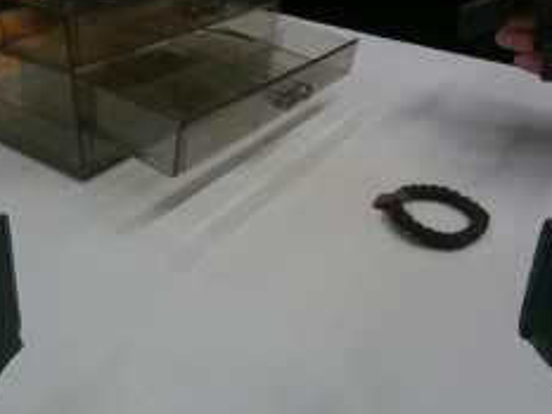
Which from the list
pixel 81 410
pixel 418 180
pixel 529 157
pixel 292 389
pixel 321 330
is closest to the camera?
pixel 81 410

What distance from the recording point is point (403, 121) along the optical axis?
1.440 feet

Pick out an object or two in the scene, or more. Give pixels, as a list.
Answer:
- bracelet (432, 216)

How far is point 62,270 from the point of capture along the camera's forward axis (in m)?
0.241

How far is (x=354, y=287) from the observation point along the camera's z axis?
10.22 inches

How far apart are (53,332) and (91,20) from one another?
0.548 ft

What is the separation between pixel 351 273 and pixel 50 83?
0.198m

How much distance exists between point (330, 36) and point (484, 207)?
7.23 inches

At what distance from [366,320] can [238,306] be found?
0.059 metres

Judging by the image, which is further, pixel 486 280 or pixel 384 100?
pixel 384 100

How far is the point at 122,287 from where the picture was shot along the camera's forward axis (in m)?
0.237

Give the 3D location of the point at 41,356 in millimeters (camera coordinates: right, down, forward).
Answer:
(-96, 61, 199)

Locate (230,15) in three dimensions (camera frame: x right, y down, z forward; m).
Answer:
(-0.035, -0.145, 0.386)

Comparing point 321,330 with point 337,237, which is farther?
point 337,237

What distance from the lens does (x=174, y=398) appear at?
0.192 meters

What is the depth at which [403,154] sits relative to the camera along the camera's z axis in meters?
0.387

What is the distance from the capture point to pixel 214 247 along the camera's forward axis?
271 millimetres

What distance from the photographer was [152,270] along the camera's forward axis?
0.820 ft
